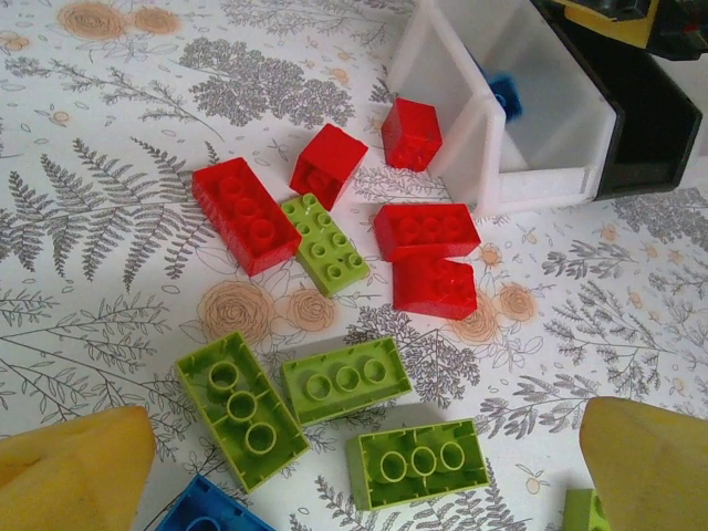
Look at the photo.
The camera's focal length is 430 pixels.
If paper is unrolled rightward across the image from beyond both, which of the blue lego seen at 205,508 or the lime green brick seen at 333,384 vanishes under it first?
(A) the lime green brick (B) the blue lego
(B) the blue lego
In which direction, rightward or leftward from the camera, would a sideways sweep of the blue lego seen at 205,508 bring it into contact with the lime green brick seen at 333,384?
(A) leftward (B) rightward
(B) rightward
